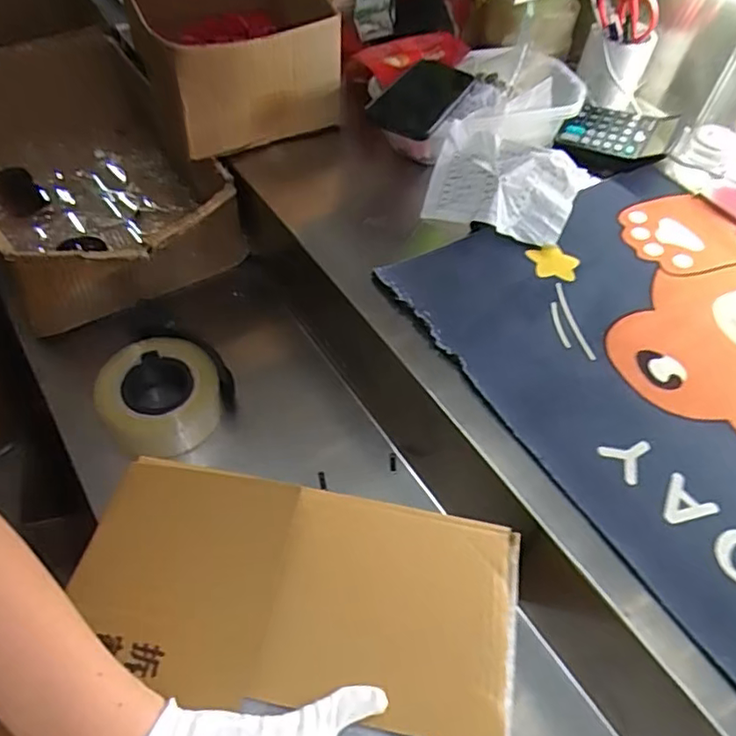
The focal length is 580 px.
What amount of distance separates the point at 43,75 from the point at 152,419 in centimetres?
56.7

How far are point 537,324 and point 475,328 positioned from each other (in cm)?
6.4

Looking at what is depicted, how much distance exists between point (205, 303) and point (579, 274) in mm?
479

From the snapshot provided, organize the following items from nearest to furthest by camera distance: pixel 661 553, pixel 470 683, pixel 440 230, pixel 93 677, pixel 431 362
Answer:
pixel 93 677
pixel 470 683
pixel 661 553
pixel 431 362
pixel 440 230

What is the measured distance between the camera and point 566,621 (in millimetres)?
516

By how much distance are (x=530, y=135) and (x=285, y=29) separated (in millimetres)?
324

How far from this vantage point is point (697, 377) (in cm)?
54.4

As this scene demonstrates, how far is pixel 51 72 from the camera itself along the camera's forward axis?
813 mm

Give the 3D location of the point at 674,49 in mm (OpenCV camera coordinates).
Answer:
(456, -473, 862)

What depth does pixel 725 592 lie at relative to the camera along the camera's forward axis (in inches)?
16.78

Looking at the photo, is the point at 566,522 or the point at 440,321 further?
the point at 440,321

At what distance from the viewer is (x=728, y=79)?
68.1 centimetres

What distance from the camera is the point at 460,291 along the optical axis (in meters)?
0.585

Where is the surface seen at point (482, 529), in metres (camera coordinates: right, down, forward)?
(0.088, 0.124, 0.445)

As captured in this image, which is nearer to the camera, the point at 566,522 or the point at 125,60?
the point at 566,522

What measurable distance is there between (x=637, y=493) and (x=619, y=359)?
139mm

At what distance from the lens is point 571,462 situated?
1.591 feet

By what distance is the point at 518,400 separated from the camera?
51.8cm

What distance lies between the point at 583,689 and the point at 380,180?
604 millimetres

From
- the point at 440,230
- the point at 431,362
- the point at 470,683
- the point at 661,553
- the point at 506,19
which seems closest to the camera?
the point at 470,683

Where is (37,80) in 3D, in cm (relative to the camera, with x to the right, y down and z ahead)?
(-46.5, -40.5, 81.6)

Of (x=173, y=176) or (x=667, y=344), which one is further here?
(x=173, y=176)

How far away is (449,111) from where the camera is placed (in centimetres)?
68.1
